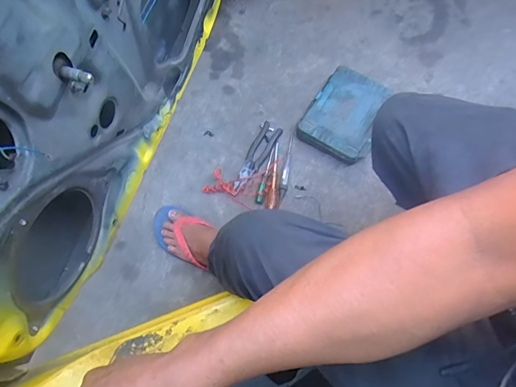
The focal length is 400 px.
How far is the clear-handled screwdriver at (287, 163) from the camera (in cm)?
102.6
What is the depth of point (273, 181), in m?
0.996
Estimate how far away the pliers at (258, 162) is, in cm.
103.9
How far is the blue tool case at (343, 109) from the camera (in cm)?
105.5
